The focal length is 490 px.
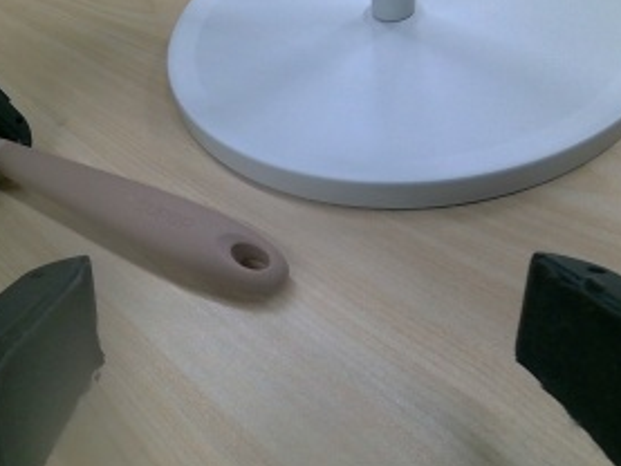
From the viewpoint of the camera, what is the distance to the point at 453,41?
0.663ft

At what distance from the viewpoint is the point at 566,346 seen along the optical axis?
0.265 feet

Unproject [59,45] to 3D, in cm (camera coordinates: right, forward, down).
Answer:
(-14.0, 26.0, -10.4)

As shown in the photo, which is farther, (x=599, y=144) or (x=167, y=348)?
(x=599, y=144)

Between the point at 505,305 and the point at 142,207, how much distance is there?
116 millimetres

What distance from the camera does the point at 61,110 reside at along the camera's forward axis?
0.22 m

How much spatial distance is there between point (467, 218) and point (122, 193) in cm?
11.6

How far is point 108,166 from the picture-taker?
0.20m

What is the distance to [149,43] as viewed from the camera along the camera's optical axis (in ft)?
0.82

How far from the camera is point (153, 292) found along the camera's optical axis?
0.16 m

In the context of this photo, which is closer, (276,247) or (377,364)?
(377,364)

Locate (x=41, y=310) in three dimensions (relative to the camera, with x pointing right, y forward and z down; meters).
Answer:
(-0.041, 0.070, 0.012)

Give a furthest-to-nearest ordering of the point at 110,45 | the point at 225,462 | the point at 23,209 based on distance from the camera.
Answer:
1. the point at 110,45
2. the point at 23,209
3. the point at 225,462

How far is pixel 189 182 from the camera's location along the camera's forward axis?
0.611ft

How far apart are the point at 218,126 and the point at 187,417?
4.22 inches

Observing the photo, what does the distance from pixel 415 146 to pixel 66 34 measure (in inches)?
8.51

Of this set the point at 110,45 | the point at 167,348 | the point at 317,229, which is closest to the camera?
the point at 167,348

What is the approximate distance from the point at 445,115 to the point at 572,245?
60 millimetres

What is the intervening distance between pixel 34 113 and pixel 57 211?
7.3 cm

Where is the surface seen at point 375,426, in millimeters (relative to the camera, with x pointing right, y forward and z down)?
(16, 126, 50)

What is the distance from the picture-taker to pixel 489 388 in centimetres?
13.0

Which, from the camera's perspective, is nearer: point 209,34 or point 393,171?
point 393,171

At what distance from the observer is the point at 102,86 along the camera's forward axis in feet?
0.76
